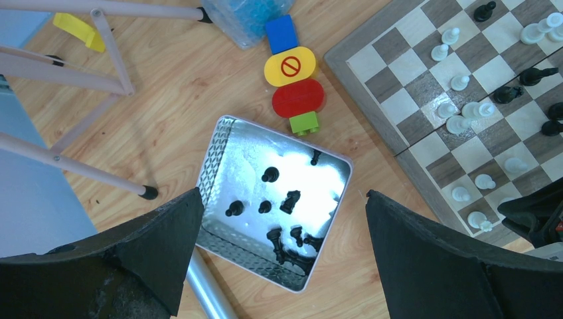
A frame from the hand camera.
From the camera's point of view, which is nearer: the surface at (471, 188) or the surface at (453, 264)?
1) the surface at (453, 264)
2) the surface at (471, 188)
1
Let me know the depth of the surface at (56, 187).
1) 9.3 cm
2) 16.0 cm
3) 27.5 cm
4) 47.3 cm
4
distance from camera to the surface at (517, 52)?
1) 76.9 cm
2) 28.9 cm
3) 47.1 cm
2
